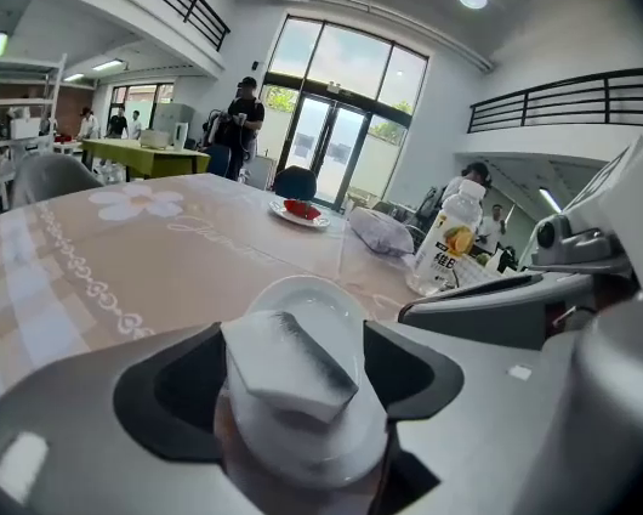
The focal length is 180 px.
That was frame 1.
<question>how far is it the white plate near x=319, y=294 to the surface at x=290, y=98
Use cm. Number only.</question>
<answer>463</answer>
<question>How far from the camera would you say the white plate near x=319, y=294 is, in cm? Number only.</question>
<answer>20</answer>
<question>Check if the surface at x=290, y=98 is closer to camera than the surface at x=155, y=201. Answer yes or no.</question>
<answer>No.</answer>
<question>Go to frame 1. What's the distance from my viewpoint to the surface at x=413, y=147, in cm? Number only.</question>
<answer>345</answer>
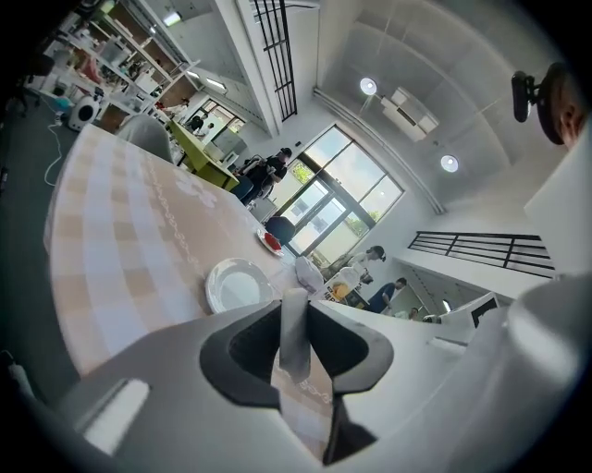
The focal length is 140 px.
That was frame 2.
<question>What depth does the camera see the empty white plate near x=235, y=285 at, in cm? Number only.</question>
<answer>22</answer>
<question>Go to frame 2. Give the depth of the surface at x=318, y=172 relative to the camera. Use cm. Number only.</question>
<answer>434</answer>
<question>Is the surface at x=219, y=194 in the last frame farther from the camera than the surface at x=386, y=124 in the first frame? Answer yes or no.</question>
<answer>No.</answer>
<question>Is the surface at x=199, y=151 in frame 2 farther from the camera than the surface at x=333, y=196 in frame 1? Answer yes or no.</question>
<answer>No.</answer>
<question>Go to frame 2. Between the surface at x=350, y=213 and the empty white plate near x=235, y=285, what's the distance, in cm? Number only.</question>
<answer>462</answer>
